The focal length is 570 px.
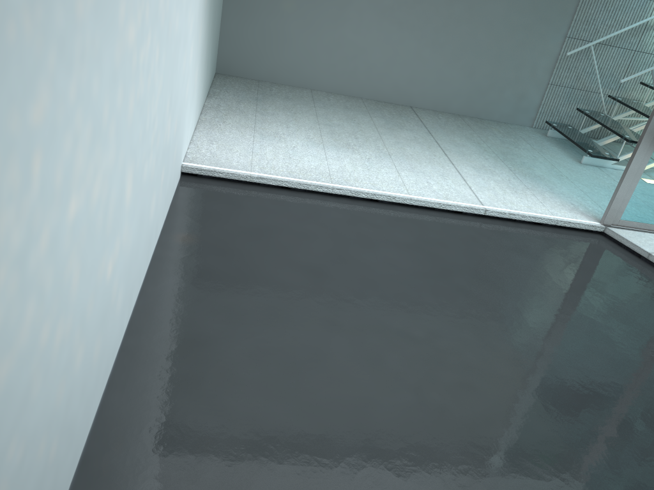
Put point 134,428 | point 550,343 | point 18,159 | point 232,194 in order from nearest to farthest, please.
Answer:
point 18,159 → point 134,428 → point 550,343 → point 232,194

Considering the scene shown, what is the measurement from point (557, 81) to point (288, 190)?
10.2 feet

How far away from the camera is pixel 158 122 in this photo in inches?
77.2

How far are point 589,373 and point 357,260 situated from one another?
1022 millimetres

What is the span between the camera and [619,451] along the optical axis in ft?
5.90

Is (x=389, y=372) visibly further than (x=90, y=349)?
Yes

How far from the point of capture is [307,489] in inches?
57.4

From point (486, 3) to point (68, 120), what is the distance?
14.3 ft

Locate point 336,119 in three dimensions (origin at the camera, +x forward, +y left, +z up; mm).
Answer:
(4177, -68, 781)

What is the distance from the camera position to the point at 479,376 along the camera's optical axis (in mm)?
1990

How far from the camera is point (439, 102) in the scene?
16.3 feet

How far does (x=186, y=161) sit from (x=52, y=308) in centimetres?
205

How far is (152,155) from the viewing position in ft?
6.32

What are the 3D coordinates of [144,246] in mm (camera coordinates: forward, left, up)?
(2029, 654, -76)

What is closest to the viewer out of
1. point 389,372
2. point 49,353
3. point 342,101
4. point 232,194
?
point 49,353

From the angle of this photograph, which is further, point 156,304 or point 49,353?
point 156,304

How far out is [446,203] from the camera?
318 centimetres

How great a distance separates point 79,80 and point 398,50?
4.05 m

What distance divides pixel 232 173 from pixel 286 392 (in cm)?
150

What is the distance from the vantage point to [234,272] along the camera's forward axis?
7.43 ft

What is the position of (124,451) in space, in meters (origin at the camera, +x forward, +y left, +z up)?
(1.45, 0.52, -0.58)

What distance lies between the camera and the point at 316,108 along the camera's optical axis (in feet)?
14.3

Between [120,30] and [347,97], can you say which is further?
[347,97]
